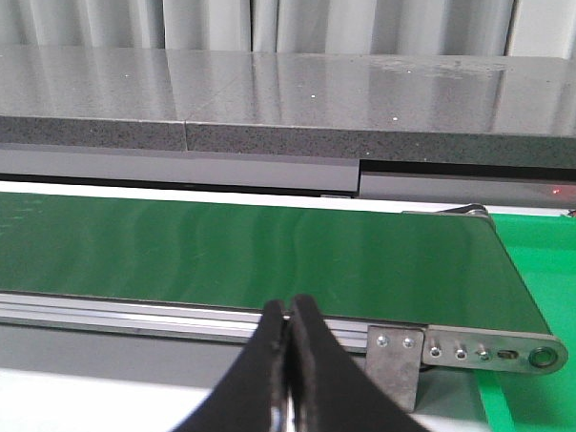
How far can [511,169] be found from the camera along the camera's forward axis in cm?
58.8

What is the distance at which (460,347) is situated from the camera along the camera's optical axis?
0.291 metres

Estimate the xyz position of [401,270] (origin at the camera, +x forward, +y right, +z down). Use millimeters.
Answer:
(347, 84, 40)

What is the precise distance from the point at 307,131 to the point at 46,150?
35.7cm

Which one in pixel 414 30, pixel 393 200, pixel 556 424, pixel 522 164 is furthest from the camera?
pixel 414 30

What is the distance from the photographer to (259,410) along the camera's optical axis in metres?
0.069

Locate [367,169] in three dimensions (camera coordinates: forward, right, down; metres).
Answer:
(0.612, 0.104, -0.061)

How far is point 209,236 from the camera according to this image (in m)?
0.388

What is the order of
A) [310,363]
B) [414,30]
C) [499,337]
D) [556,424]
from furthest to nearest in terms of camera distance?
[414,30] → [556,424] → [499,337] → [310,363]

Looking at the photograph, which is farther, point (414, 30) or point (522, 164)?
point (414, 30)

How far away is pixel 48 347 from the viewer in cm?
37.5

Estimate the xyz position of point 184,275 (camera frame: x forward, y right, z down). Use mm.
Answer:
(338, -74, 42)

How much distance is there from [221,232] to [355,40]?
0.822 meters

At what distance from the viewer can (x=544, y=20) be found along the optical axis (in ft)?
3.316

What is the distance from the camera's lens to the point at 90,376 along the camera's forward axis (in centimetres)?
35.0

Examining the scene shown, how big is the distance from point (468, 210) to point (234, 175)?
0.314 m

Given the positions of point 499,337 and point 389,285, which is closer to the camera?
point 499,337

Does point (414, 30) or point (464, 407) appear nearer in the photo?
point (464, 407)

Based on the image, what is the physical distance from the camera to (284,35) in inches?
42.84

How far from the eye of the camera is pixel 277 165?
0.620 metres

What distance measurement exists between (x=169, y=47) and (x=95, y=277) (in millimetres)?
918

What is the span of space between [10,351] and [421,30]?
39.46 inches

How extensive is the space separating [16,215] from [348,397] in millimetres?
428
